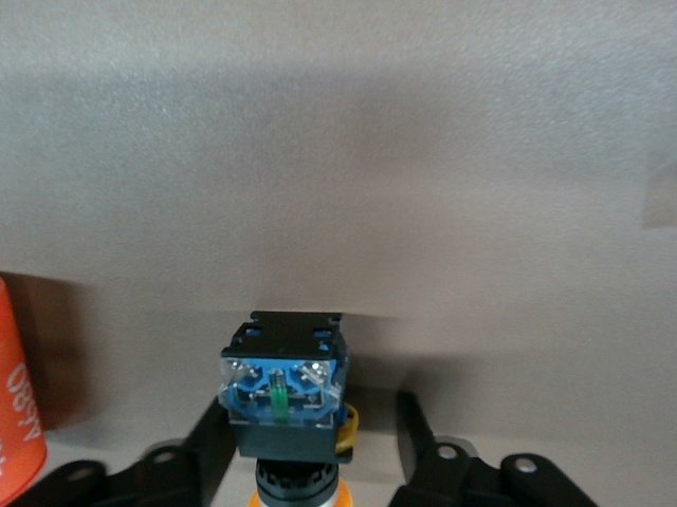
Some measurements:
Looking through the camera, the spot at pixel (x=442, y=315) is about 13.7 cm away.
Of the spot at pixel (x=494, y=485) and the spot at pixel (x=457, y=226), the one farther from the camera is the spot at pixel (x=457, y=226).
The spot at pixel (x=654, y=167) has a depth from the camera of 11.4 cm.
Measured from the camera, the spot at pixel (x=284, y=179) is 12.8 cm away.
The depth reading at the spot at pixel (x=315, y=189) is 12.8 cm.
